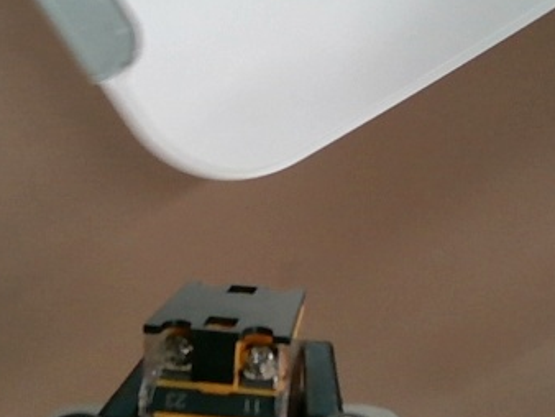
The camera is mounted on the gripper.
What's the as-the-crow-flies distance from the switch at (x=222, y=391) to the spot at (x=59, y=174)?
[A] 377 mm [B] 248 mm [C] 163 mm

[A]

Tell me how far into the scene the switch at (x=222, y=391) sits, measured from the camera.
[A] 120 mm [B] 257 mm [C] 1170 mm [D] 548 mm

[A]

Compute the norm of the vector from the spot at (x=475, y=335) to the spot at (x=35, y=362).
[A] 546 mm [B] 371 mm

[B]

